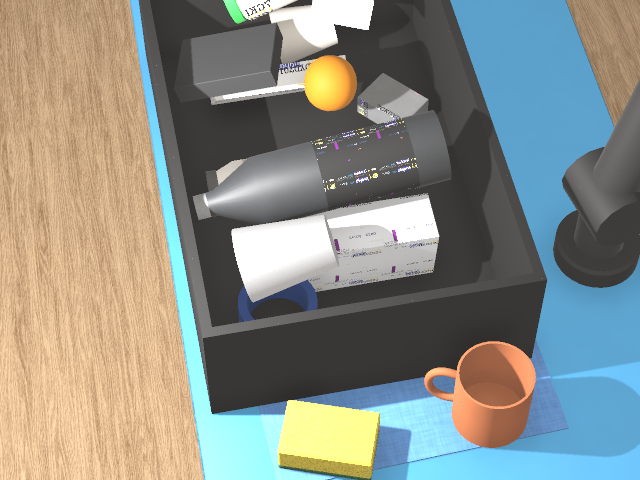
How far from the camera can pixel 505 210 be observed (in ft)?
6.240

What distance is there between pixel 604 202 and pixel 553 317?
175 mm

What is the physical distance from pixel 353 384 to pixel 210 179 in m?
0.349

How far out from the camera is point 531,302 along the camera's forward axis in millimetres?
1840

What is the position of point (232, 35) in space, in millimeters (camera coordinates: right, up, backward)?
(-116, 271, -2086)

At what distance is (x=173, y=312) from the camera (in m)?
2.727

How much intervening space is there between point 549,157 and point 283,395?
0.522 metres

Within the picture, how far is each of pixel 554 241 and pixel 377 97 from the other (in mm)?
321

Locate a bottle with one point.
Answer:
[332,172]

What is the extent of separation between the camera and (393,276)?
2006mm

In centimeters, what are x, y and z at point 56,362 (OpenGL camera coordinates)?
(-44.7, -20.8, -266.8)

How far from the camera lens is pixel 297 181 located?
6.176 ft

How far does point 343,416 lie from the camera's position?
1.851 m

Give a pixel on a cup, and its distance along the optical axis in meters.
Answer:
[302, 33], 2.110 meters

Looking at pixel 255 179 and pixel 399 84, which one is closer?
pixel 255 179

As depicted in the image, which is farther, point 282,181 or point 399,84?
point 399,84

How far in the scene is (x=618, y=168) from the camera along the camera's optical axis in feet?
6.123

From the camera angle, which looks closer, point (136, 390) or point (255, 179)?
point (255, 179)

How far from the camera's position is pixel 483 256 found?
2.032 meters
